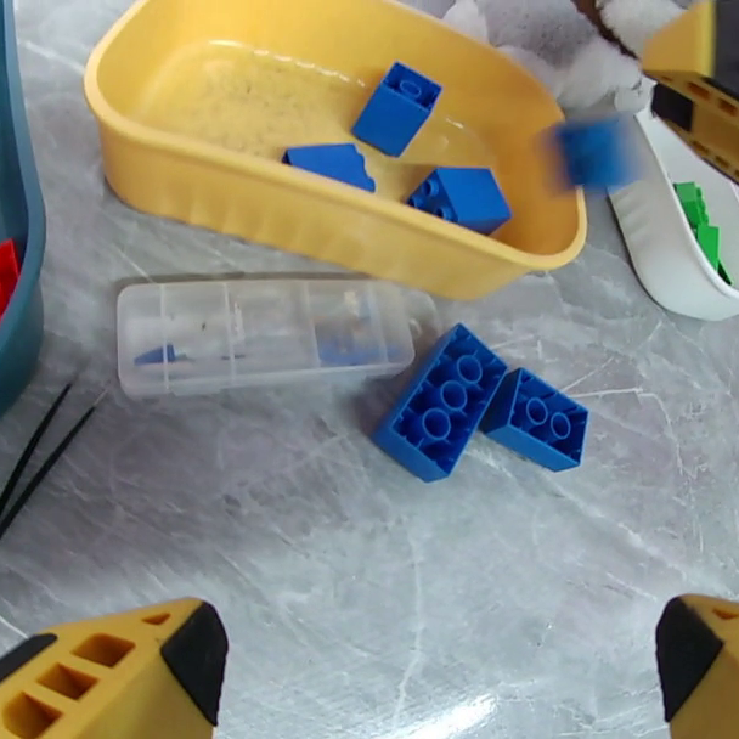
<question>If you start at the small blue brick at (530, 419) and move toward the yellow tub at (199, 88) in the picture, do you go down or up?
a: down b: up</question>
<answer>b</answer>
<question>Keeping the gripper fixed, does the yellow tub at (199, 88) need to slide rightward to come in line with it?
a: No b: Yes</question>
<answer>b</answer>
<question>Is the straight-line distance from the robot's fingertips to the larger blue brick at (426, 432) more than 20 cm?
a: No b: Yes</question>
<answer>a</answer>
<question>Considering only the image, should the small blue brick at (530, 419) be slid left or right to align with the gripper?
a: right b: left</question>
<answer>b</answer>
